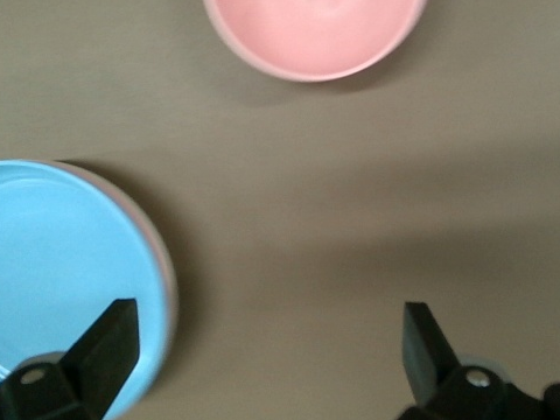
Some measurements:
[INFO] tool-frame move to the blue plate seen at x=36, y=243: left: 18.7cm; down: 3.0cm; forward: 16.9cm
